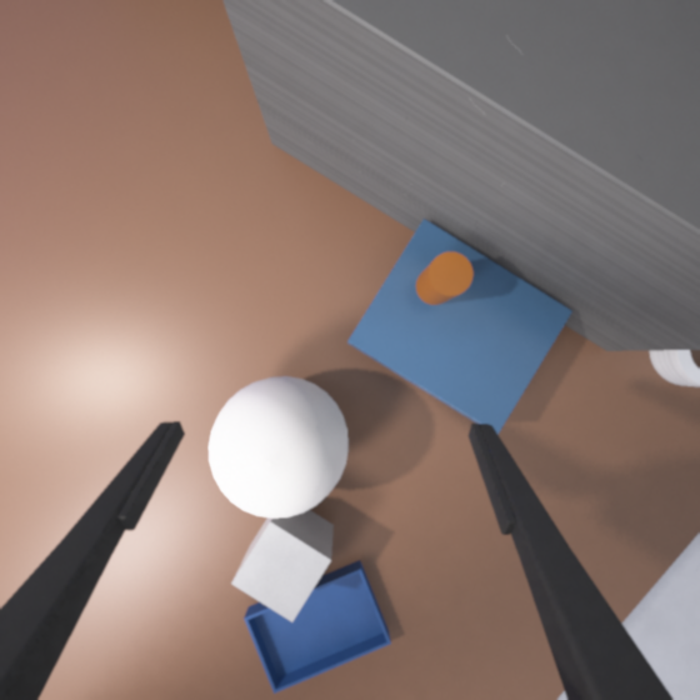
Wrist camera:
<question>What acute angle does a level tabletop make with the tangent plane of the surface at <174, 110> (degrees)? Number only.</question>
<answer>0</answer>
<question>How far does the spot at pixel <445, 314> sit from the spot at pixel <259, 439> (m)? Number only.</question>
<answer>0.12</answer>
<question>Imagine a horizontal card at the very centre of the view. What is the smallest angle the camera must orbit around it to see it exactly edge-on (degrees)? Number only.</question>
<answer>89</answer>
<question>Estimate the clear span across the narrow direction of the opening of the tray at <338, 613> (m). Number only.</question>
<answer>0.05</answer>
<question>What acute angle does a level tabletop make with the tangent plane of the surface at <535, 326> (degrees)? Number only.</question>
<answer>0</answer>
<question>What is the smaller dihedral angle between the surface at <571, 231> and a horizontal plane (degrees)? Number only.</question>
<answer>90</answer>
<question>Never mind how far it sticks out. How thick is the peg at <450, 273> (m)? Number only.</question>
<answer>0.02</answer>
